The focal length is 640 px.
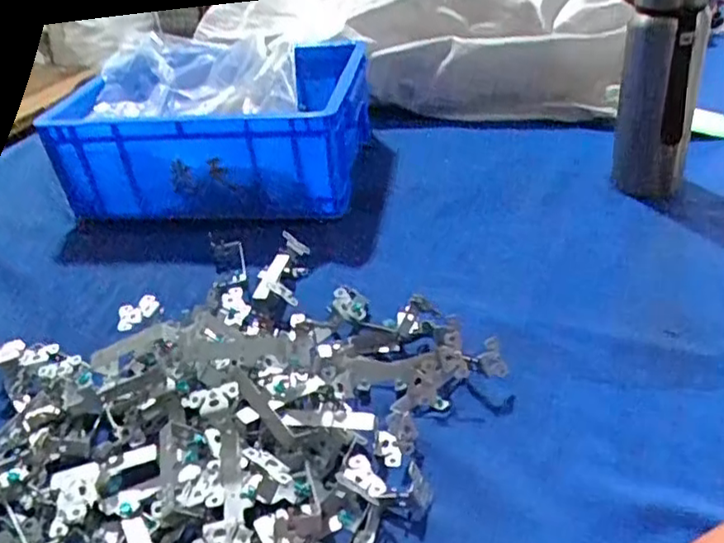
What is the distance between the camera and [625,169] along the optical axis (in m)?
0.92

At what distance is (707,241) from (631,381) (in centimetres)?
23.5

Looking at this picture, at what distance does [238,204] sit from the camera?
71.8cm

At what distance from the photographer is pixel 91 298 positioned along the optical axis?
2.043ft

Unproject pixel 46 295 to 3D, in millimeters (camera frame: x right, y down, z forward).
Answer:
(-310, 23, 630)

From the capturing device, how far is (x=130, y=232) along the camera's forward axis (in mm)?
701

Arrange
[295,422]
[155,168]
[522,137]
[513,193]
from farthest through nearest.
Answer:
1. [513,193]
2. [522,137]
3. [155,168]
4. [295,422]

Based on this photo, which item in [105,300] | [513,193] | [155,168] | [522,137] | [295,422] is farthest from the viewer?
[513,193]

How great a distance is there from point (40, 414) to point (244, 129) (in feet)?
1.04

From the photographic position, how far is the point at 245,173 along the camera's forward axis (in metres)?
0.69

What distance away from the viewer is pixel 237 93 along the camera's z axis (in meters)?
0.74

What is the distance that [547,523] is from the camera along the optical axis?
399 millimetres

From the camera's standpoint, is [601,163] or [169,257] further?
[601,163]

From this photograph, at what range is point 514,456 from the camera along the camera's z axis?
0.44 meters

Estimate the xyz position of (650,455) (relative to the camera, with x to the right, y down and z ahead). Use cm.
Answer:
(19.2, 12.2, 42.6)

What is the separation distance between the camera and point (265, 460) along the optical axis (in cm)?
37.1

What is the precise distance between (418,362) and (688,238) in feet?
1.12

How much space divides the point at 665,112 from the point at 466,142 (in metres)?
0.25

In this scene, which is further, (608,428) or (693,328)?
(693,328)

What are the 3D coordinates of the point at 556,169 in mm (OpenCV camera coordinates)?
(277, -145, 912)

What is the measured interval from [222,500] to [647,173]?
0.80 m

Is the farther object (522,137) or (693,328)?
(522,137)

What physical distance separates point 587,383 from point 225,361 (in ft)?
0.89
